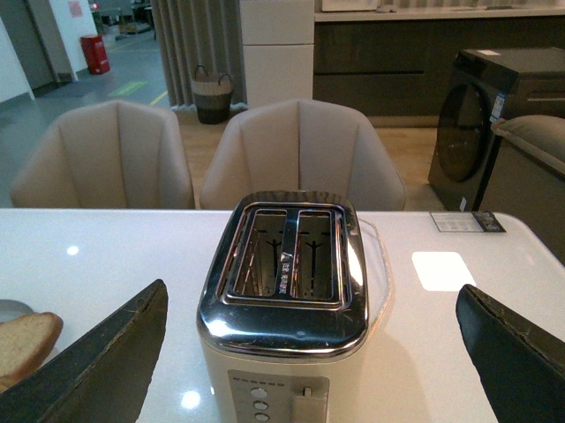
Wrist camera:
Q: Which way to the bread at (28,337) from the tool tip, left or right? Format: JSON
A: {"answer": "left"}
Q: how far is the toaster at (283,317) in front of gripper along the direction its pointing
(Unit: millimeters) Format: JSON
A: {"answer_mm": 133}
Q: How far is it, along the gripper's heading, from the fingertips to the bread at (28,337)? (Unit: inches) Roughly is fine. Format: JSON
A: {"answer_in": 8}
